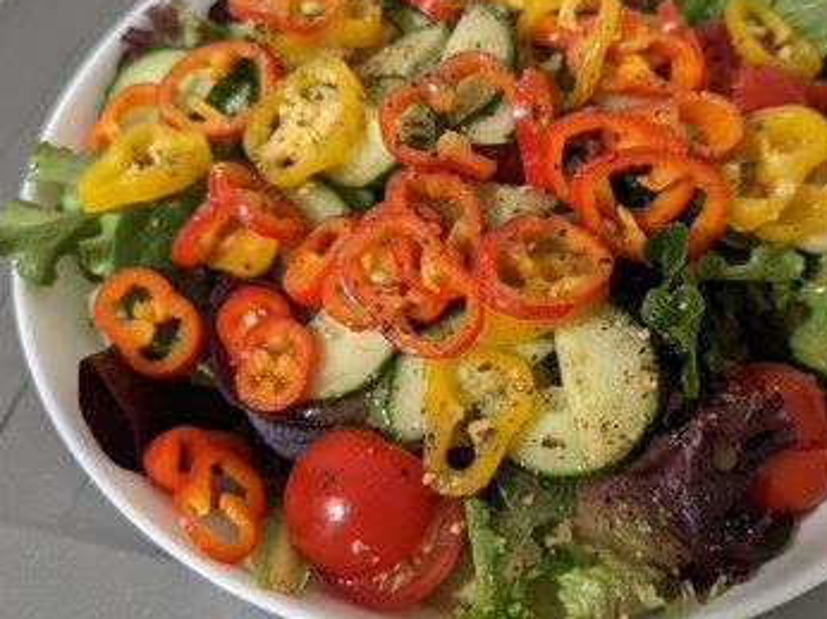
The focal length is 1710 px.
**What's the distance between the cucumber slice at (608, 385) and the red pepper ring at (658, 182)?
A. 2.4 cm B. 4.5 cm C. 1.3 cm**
B

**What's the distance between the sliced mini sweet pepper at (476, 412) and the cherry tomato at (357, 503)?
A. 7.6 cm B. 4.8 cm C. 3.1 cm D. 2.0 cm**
C

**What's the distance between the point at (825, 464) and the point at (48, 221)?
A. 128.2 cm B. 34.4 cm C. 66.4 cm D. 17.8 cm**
D

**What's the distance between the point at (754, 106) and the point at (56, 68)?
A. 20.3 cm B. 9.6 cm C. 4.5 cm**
A

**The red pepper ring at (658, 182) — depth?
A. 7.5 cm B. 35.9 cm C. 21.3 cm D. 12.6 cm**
B

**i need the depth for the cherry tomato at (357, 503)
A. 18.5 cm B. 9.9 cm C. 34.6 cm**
C

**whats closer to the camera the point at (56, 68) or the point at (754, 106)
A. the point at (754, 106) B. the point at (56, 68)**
A

